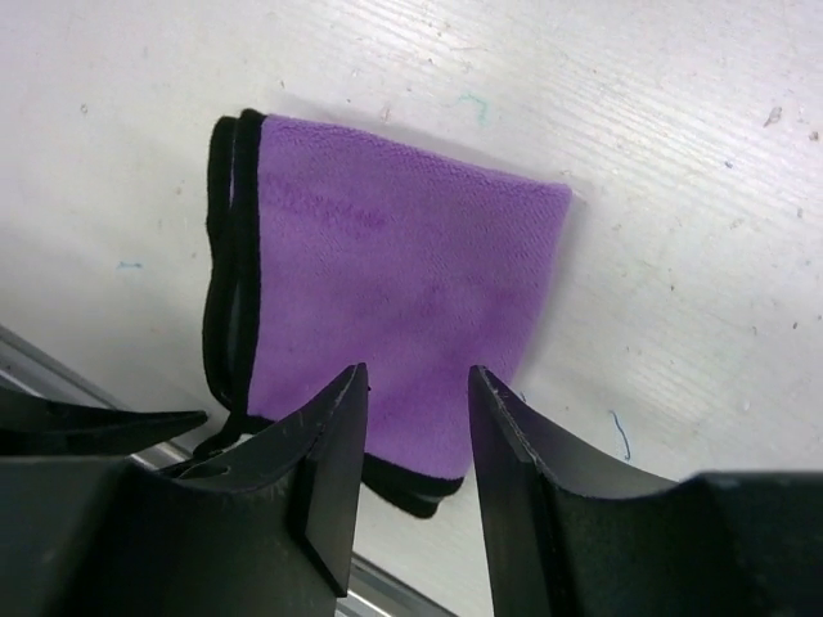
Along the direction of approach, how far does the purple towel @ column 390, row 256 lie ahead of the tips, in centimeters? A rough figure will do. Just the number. 7
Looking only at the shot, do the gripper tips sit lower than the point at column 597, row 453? no
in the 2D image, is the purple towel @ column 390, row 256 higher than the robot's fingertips yes
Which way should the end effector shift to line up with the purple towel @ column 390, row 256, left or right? left
